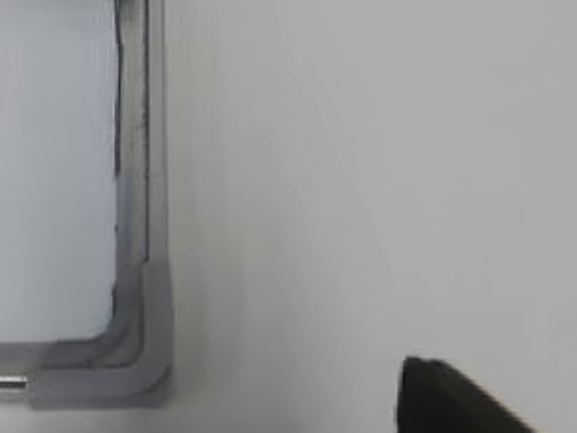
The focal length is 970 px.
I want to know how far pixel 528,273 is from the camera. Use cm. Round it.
36 centimetres

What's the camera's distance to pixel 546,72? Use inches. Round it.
16 inches

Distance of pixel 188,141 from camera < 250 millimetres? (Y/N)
N

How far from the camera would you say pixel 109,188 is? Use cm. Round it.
34 centimetres

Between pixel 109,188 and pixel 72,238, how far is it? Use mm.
23 millimetres

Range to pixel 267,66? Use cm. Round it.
38 centimetres

